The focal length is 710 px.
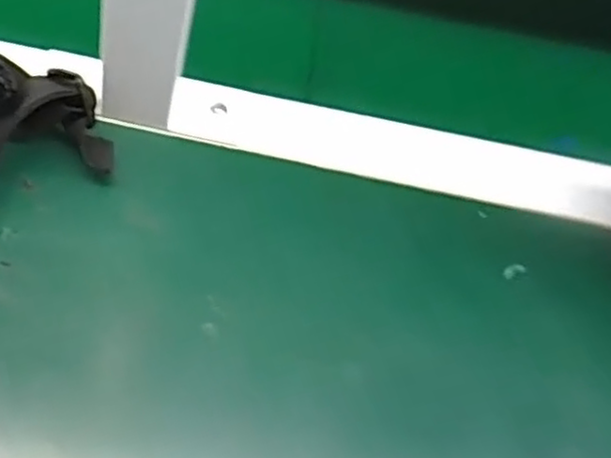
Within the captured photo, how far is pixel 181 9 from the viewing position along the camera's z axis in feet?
1.01

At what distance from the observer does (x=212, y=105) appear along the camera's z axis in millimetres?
403

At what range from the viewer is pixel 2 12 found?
471 millimetres

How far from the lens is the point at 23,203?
1.161 feet

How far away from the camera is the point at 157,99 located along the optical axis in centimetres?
36.5

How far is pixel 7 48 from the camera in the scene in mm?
384
